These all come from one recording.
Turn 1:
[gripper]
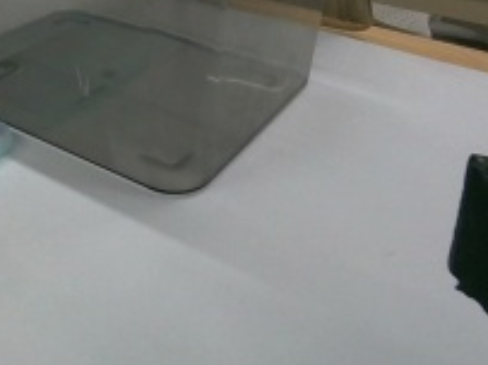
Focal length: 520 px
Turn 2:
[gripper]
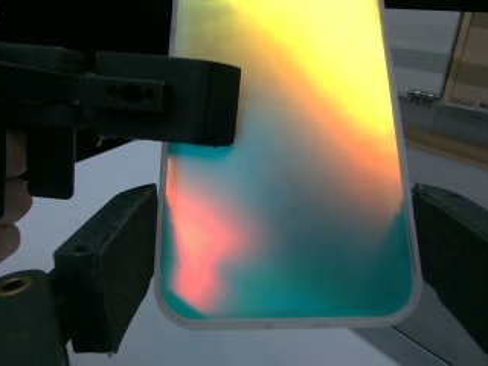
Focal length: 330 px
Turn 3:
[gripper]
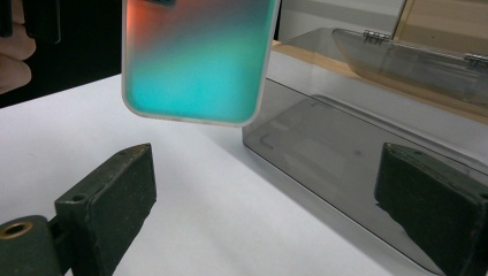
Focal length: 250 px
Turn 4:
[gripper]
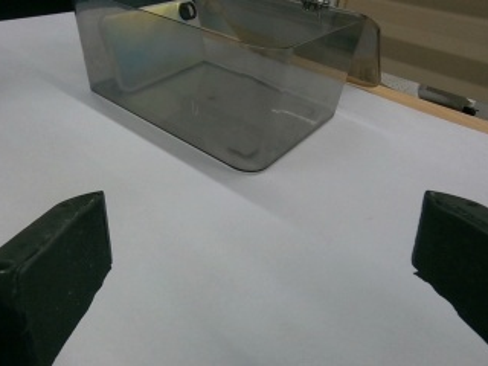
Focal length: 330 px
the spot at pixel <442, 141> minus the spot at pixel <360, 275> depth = 14.1 centimetres.
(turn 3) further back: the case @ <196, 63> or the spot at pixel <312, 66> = The spot at pixel <312, 66>.
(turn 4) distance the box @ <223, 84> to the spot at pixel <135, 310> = 15.5 centimetres.
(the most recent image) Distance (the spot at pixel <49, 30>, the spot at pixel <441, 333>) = 58.8 centimetres.
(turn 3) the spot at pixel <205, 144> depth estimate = 29.7 centimetres.
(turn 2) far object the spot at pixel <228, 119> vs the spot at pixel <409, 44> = The spot at pixel <409, 44>.
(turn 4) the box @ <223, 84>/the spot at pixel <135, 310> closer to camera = The spot at pixel <135, 310>.
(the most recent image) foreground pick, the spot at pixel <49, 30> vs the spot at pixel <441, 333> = The spot at pixel <441, 333>.
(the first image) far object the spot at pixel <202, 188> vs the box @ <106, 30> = The spot at pixel <202, 188>.
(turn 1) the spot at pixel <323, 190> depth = 26.5 centimetres.
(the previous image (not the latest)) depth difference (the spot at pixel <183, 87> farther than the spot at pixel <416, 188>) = 5.2 centimetres.
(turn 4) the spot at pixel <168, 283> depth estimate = 18.2 centimetres.
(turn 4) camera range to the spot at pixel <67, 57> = 41.0 centimetres.
